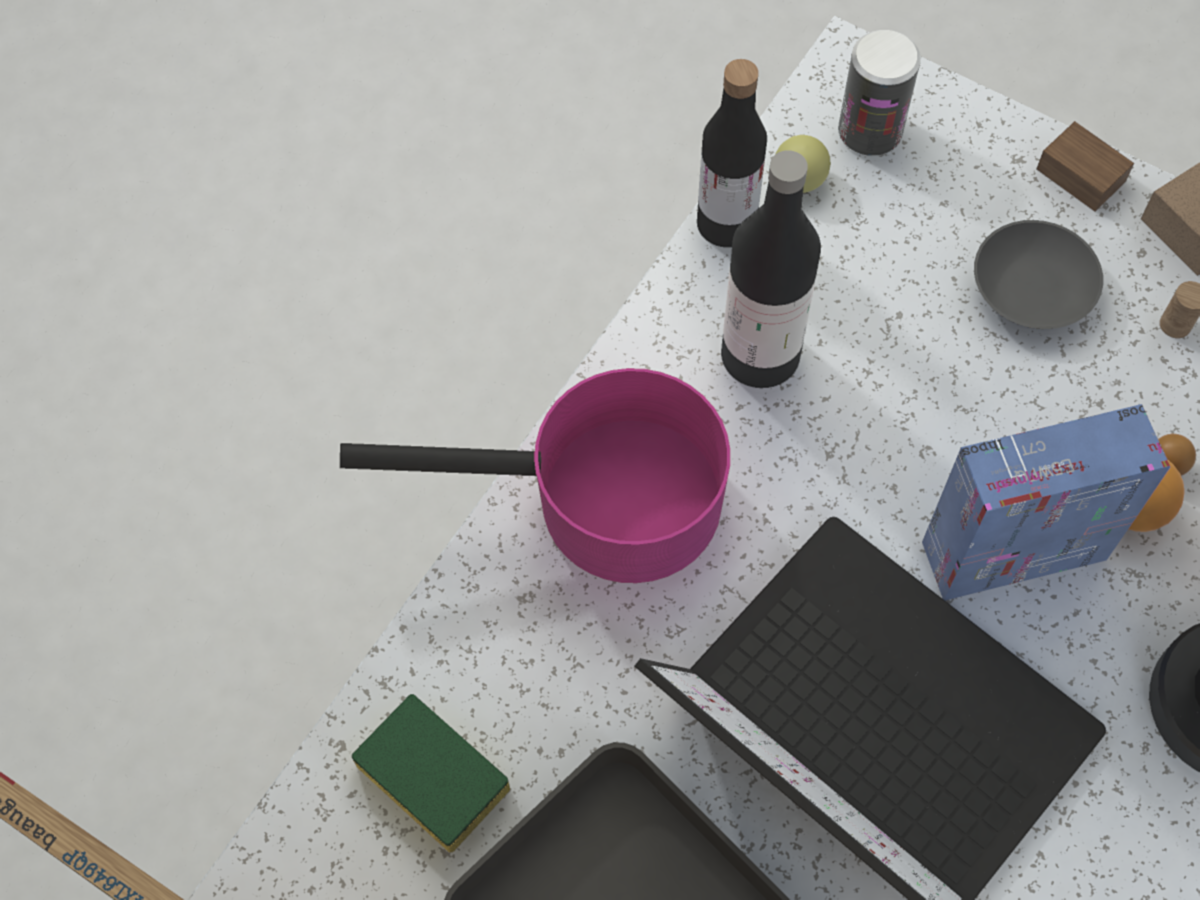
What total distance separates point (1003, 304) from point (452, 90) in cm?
151.2

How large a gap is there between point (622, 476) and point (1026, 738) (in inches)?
16.65

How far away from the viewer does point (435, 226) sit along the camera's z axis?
9.033ft

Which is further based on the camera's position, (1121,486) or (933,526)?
(933,526)

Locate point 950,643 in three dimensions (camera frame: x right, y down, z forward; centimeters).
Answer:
(30.5, 16.8, 144.1)

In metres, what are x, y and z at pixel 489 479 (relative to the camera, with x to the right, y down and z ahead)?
(-0.170, 0.045, 2.546)

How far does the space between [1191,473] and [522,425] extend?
4.119ft

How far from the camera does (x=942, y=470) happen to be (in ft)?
5.012

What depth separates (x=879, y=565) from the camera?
147.4 cm

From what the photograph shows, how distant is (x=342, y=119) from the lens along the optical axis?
2.853 m

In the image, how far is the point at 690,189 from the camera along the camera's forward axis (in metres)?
2.779

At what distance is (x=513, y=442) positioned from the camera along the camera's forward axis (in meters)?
2.574

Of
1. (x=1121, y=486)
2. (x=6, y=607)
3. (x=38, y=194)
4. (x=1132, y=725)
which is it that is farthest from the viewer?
(x=38, y=194)

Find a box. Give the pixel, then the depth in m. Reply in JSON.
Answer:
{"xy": [1042, 501], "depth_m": 1.308}

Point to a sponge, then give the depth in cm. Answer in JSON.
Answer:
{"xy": [431, 772], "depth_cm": 137.7}

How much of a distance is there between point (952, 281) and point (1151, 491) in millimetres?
348

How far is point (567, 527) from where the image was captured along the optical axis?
141.9 cm

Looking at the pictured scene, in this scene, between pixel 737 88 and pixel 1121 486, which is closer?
pixel 1121 486

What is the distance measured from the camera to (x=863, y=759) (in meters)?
1.396
